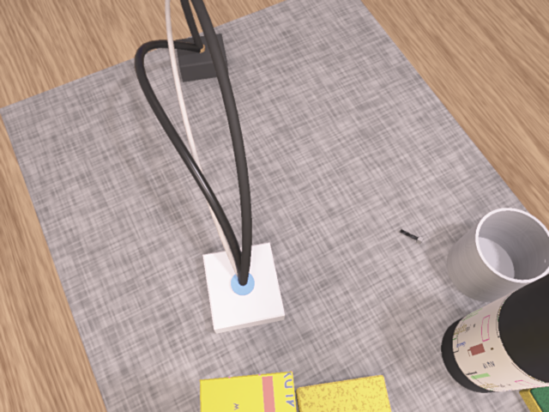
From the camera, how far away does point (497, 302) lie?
0.466 meters

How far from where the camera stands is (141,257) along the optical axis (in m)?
0.620

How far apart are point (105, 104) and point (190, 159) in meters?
0.284

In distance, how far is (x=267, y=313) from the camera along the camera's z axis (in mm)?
563

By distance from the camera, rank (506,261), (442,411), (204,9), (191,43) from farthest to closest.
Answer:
(191,43)
(506,261)
(442,411)
(204,9)

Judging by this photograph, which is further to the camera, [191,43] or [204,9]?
[191,43]

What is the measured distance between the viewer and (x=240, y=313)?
56.2cm

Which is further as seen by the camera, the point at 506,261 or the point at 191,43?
the point at 191,43

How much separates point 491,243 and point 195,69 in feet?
1.573

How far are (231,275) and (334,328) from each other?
0.464ft

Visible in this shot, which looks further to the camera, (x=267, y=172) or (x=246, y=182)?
(x=267, y=172)

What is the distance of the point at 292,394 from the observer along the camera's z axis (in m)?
0.276

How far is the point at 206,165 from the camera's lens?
2.218 feet

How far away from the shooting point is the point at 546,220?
1.554 m

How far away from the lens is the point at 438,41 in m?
1.845

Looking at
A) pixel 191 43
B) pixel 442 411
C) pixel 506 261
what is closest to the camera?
pixel 442 411

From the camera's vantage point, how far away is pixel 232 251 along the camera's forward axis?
1.767ft

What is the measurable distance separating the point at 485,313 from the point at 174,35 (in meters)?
1.655

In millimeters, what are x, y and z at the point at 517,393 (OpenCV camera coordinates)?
(284, 219, 563)

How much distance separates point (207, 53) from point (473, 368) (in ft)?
1.769

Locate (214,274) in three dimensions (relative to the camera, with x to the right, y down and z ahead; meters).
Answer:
(-0.072, 0.082, 0.580)

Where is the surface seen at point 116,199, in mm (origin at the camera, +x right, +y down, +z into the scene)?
(-214, -9, 652)

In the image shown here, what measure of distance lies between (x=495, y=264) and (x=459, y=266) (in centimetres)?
7.0
